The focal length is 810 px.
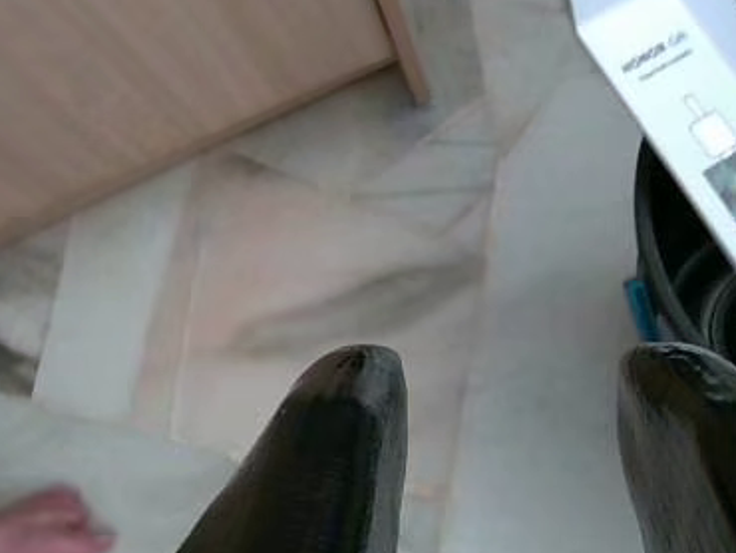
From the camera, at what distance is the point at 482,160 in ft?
2.563

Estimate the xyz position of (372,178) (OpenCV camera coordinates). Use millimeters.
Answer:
(6, -97, 804)

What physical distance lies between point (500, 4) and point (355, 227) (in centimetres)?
28.1

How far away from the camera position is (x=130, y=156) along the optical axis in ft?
2.466

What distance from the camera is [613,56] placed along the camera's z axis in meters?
0.416

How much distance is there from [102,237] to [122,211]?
33mm

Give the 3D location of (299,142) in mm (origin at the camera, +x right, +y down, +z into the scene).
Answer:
(-69, -136, 839)

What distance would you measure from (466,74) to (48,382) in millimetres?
515

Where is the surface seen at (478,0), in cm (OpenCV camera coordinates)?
(11.5, -28.7, 84.2)

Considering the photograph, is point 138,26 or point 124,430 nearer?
point 138,26

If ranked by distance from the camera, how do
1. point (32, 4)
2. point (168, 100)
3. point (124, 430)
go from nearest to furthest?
point (32, 4), point (168, 100), point (124, 430)

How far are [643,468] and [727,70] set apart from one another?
38.5 cm

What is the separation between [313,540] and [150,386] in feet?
2.491

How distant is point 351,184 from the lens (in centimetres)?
80.8

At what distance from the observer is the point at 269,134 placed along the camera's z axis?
851mm

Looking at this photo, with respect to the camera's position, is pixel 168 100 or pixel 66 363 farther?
pixel 66 363

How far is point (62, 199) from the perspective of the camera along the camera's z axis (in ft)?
2.561

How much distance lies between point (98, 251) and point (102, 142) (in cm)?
16.8

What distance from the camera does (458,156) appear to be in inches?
31.06

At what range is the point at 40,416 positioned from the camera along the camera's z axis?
81.2cm

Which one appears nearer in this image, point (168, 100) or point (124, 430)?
point (168, 100)

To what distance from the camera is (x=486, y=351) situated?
0.713 meters

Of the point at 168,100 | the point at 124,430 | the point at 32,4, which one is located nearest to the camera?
the point at 32,4
